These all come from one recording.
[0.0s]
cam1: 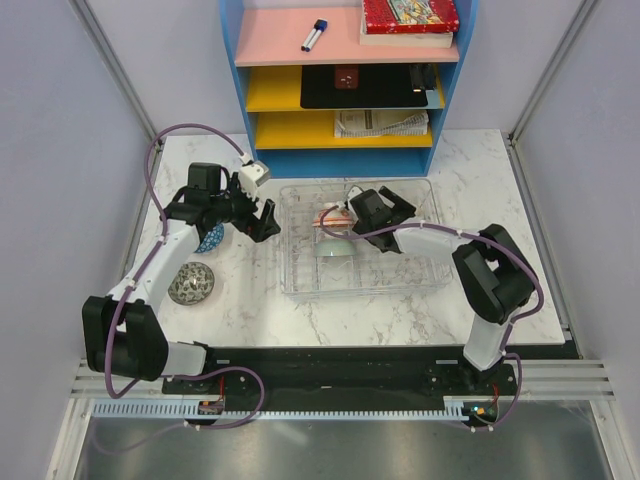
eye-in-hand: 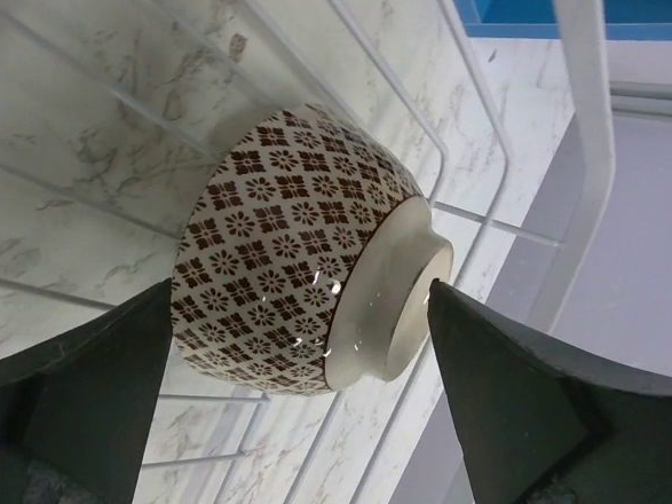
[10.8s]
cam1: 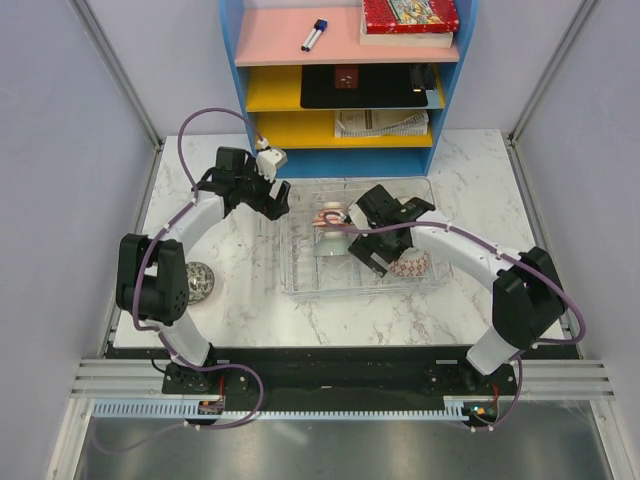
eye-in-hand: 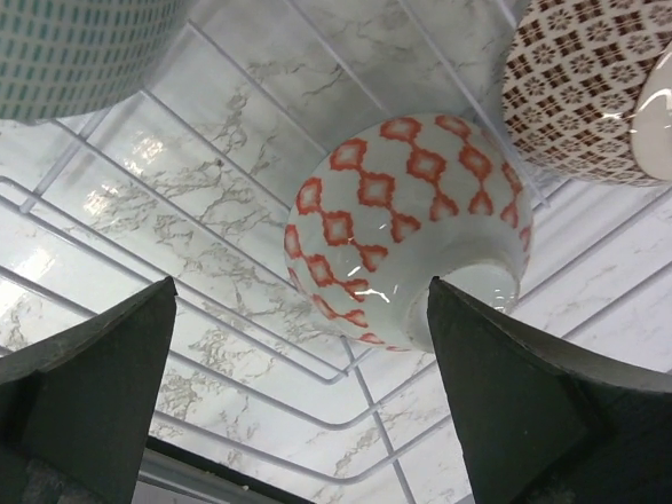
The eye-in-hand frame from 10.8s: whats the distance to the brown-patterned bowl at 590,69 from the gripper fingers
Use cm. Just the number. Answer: 12
